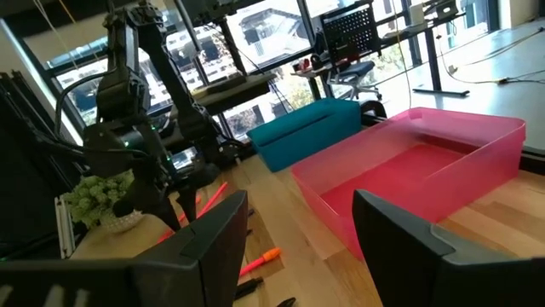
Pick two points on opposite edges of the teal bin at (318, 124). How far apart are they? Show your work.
Actual size ≈ 25.4 cm
Edge pixels: (259, 153), (359, 104)
Size in pixels = √((359 − 259)² + (153 − 104)²) = 111 px
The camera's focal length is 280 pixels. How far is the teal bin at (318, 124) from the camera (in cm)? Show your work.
Depth = focal length × actual size / size in pixels = 280 × 25.4 / 111 = 64.1 cm
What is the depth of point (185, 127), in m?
0.682
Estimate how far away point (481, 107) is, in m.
2.361
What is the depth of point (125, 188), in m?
0.581
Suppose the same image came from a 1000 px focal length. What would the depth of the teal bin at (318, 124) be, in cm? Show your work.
Depth = focal length × actual size / size in pixels = 1000 × 25.4 / 111 = 228.8 cm
